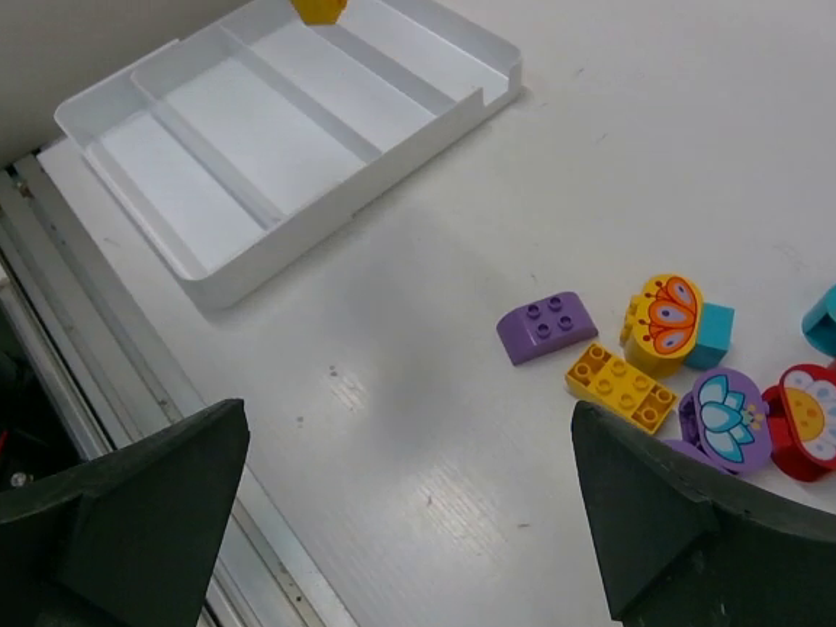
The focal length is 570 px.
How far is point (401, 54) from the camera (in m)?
0.55
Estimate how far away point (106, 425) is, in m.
0.41
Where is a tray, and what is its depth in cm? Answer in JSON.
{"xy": [244, 140], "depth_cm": 51.7}
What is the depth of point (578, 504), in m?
0.34
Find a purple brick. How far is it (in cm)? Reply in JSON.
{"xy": [537, 328], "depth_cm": 37.4}
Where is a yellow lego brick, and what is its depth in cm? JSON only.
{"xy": [601, 379], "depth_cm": 35.4}
